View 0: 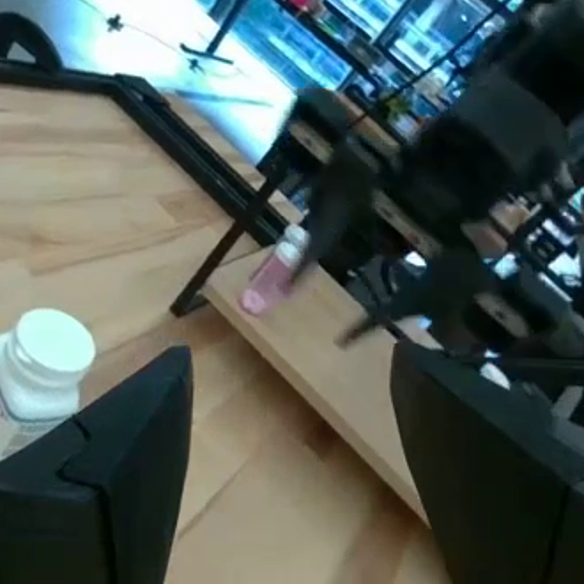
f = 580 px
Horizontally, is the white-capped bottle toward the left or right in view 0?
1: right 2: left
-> 2
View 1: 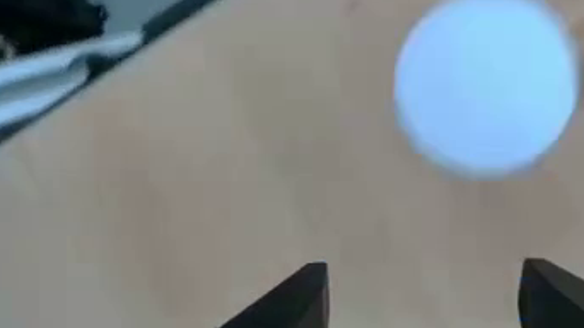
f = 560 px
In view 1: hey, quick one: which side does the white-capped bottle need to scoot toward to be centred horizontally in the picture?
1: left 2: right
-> 1
